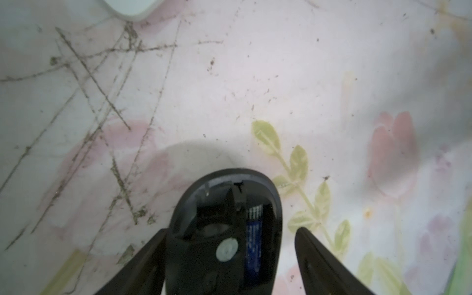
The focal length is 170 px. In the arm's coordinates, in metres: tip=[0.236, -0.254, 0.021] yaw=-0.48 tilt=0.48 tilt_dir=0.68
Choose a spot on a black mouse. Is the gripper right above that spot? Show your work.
Black mouse: at (225, 217)
Going straight down, the gripper lands at: (232, 237)
Error right in the image ≈ -0.007 m
Error up in the image ≈ 0.021 m
Image right, in the arm's axes = (cos(yaw), sin(yaw)) = (cos(-0.48), sin(-0.48)) = (0.887, -0.462)
Image up, in the arm's axes = (-sin(yaw), cos(yaw)) = (0.462, 0.887)
Move = error right × image right + error up × image up = -0.007 × (0.887, -0.462) + 0.021 × (0.462, 0.887) = (0.003, 0.022) m
Goal = tip + move = (0.236, -0.254) + (0.003, 0.022) = (0.239, -0.232) m
Length of the move = √(0.003² + 0.022²) = 0.022 m
Lined up (within 0.02 m)? 0.022 ≥ 0.02, so no
